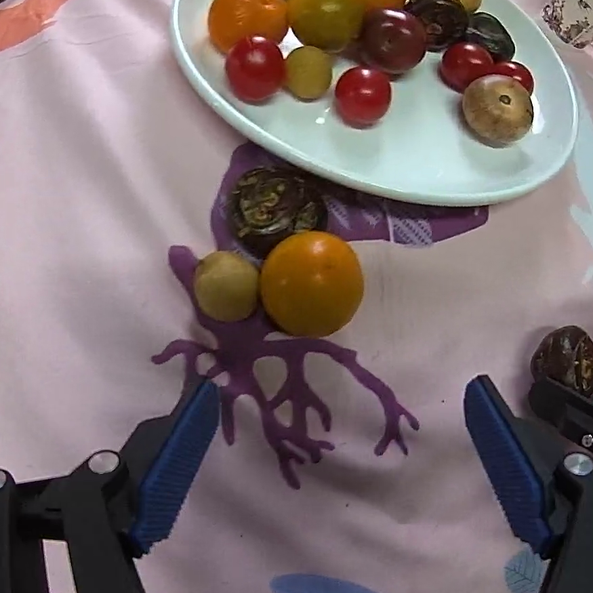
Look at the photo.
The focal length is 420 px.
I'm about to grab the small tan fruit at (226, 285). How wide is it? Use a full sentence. To fit around the small tan fruit at (226, 285), the fingers should spread 0.026 m.
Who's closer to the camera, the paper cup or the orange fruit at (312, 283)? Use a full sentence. From the camera's viewpoint, the closer of the paper cup and the orange fruit at (312, 283) is the orange fruit.
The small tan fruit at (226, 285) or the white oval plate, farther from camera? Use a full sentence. When the small tan fruit at (226, 285) and the white oval plate are compared by camera distance, the farther is the white oval plate.
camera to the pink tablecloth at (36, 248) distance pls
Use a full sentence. The pink tablecloth sits 0.154 m from the camera.
